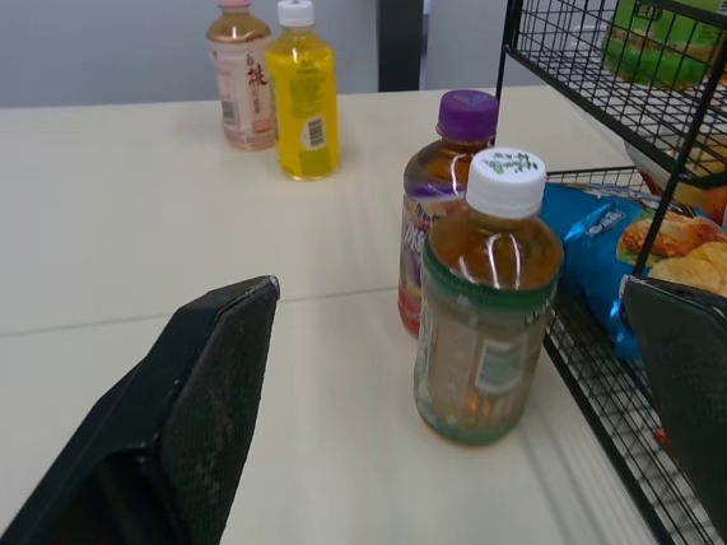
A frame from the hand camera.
Estimate the width of the white cap at [507, 176]: is it below 1.2 centimeters?
[A] No
[B] Yes
-> [A] No
If the robot picked up the white cap at [507, 176], which horizontal direction would it need to carry it to reach the pink-capped bottle at [238, 36]?
[A] right
[B] left
-> [B] left
Picture-wise, does getting the green-capped bottle at [490, 259] to the pink-capped bottle at [238, 36] require moving it down or up?
[A] down
[B] up
-> [B] up
